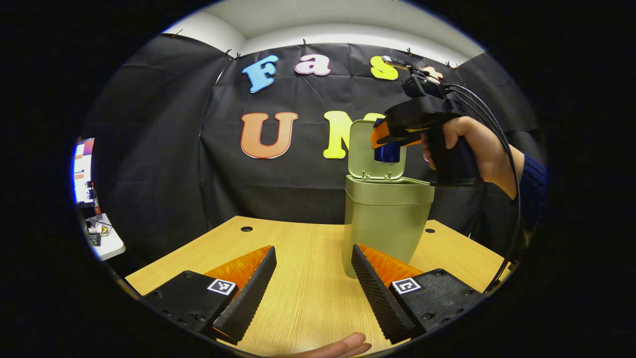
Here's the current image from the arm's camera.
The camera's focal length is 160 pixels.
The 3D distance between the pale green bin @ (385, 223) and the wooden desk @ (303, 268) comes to 0.25 metres.
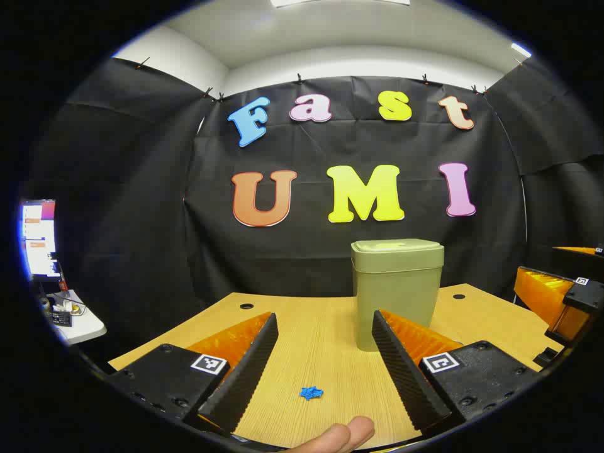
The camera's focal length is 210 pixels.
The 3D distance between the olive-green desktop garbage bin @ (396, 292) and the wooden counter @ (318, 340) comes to 0.25 metres.
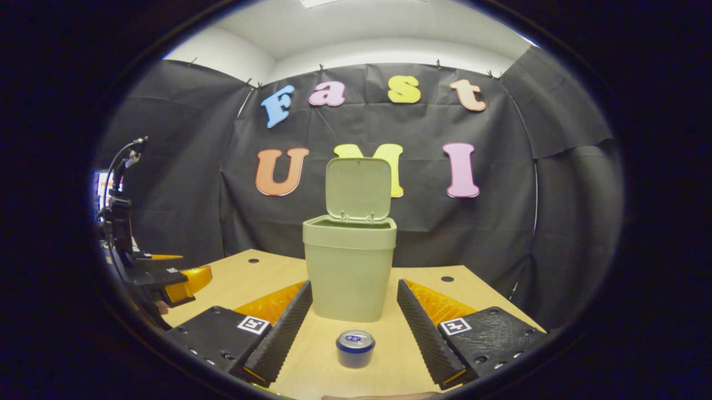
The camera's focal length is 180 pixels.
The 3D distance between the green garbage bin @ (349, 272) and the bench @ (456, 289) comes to 0.46 metres.
